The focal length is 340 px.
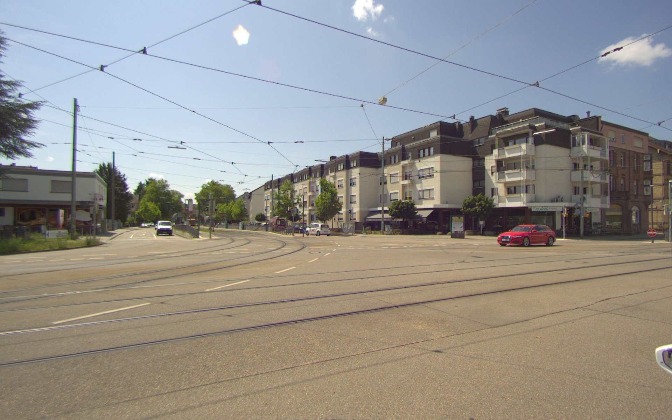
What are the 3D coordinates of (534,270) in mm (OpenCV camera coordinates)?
(6083, 1736, 10691)

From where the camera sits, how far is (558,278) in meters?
9.29

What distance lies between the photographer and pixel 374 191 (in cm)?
5677

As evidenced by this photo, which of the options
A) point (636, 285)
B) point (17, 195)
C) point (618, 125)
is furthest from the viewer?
point (618, 125)

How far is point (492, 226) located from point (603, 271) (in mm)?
35639

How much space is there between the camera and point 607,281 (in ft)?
29.0

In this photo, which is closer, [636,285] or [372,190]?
[636,285]

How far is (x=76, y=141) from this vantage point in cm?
2953

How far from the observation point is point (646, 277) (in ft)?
31.0

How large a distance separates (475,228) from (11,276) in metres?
40.7

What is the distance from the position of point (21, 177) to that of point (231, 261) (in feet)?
129

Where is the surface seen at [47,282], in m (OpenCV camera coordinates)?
(-7.11, 1.65, 8.42)

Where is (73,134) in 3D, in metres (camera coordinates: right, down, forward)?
(-22.62, -6.44, 29.43)

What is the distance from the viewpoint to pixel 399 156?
2002 inches

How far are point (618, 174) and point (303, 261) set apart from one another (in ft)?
179

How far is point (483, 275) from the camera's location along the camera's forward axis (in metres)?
9.72

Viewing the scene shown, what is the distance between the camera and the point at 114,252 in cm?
1702

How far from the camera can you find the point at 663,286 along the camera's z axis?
8.04m

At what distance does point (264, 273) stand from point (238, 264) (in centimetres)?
265

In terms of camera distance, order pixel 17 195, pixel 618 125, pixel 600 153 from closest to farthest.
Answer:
pixel 17 195 → pixel 600 153 → pixel 618 125

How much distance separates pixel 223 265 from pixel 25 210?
139 ft

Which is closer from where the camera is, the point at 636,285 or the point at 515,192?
the point at 636,285

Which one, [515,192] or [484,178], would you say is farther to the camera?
[484,178]
